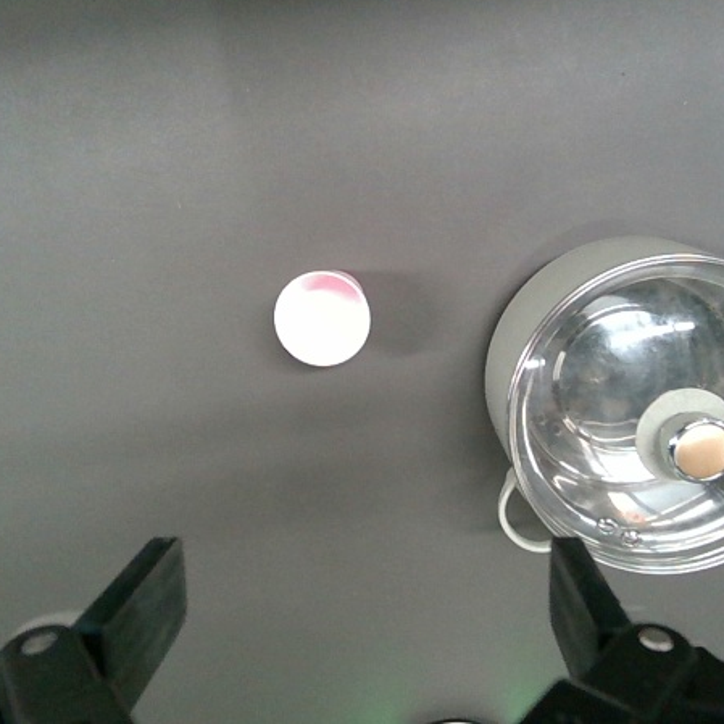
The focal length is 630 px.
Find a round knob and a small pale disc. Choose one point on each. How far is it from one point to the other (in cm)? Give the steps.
Round knob: at (700, 452), depth ≈ 40.8 cm
Small pale disc: at (321, 318), depth ≈ 52.4 cm
Gap in the image plane ≈ 27.8 cm
Depth gap = 52.4 - 40.8 = 11.6 cm
Distance = √(gap in the image plane² + depth gap²) = √(27.8² + 11.6²) = 30.1 cm
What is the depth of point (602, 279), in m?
0.440
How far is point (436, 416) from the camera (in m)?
0.601
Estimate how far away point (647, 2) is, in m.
0.518
